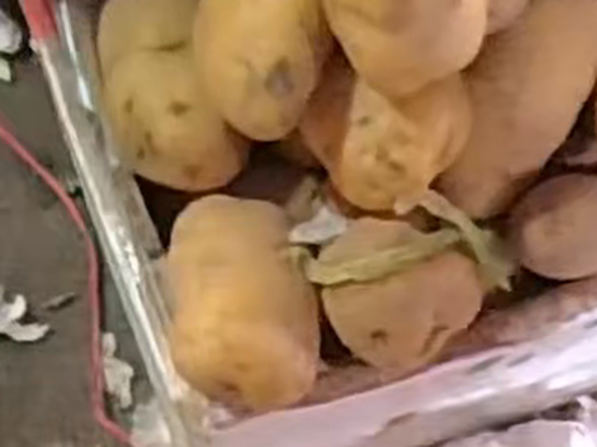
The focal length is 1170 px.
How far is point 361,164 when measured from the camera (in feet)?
1.716

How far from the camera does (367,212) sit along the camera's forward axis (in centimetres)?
53.4

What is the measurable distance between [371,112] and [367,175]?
1.12 inches

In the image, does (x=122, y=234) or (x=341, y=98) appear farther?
(x=122, y=234)

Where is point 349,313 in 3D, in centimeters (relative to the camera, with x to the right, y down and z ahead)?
(2.4, 4.2, 54.0)

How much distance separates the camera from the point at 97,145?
23.89 inches

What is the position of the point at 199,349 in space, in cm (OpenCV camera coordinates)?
(-4.3, 5.6, 51.3)

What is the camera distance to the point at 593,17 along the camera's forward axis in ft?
1.918

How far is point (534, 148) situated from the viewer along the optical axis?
58.8 centimetres

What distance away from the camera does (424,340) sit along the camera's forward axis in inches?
21.55

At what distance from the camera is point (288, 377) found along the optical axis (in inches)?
20.45

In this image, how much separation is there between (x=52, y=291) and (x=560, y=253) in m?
0.426

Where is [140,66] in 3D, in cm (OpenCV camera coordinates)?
(-7.8, -7.7, 58.6)

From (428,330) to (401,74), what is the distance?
124 millimetres

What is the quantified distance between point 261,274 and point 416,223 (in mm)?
75

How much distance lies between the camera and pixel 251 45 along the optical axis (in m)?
0.512

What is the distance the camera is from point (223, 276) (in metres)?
0.532

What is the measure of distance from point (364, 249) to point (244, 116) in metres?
0.083

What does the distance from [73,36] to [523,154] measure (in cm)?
24.3
